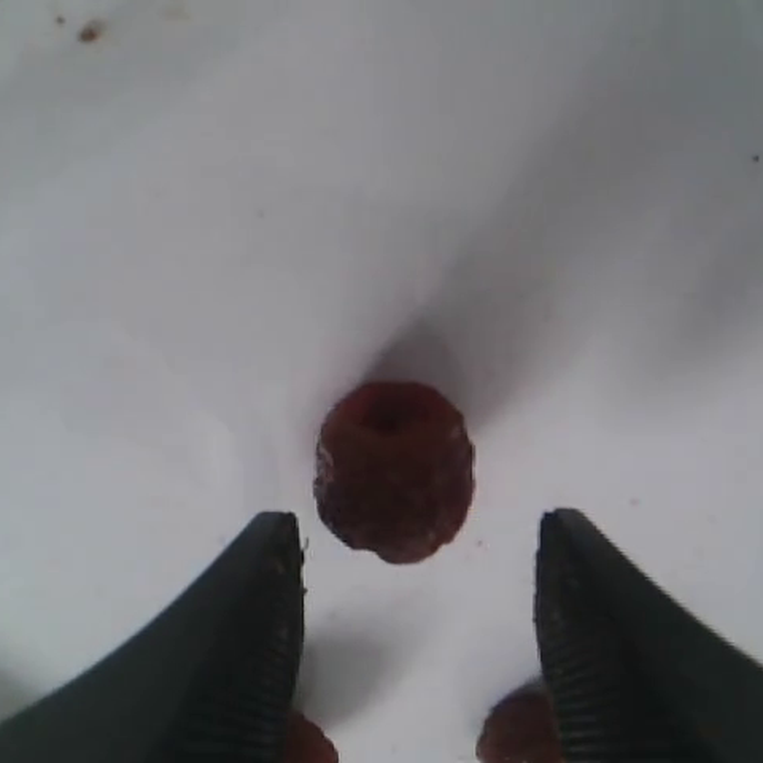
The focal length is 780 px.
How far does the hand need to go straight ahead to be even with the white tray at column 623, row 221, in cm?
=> Approx. 3.0 centimetres.
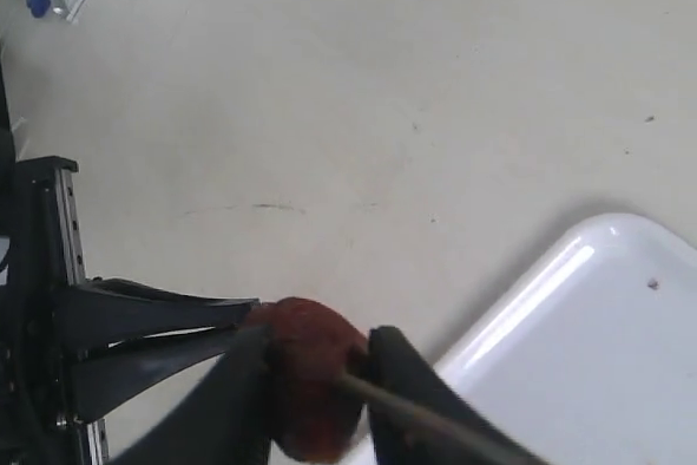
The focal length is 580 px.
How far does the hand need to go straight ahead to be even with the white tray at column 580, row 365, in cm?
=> Approx. 12.6 centimetres.
